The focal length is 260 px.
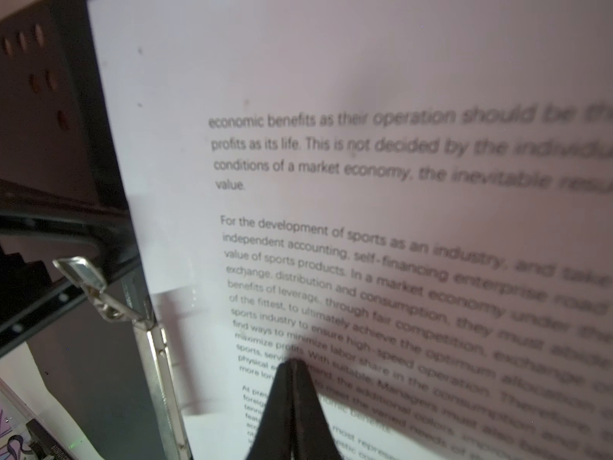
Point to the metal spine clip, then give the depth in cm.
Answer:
[157,358], 12.4 cm

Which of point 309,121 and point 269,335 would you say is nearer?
point 309,121

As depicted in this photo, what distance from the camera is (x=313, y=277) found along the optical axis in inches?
3.11

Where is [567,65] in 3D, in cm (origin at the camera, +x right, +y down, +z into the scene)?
(4.4, -2.6, 4.6)

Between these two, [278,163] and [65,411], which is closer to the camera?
[278,163]

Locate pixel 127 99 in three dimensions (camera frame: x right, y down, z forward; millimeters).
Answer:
(-59, -40, 80)

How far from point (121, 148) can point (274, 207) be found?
0.063 metres

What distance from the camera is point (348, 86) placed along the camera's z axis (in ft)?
0.188

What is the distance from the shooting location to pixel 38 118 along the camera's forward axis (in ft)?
0.383

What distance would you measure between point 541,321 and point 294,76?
0.247ft

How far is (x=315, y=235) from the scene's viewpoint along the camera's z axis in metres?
0.073

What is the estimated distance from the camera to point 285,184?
70mm

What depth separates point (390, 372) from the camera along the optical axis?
7.9cm

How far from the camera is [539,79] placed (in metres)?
0.048

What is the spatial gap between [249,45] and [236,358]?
10.3 cm

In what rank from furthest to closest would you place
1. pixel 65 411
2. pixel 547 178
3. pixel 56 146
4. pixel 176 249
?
1. pixel 65 411
2. pixel 56 146
3. pixel 176 249
4. pixel 547 178

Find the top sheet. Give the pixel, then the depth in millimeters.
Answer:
(372,199), 64 millimeters

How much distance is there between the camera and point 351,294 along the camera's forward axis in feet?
0.250
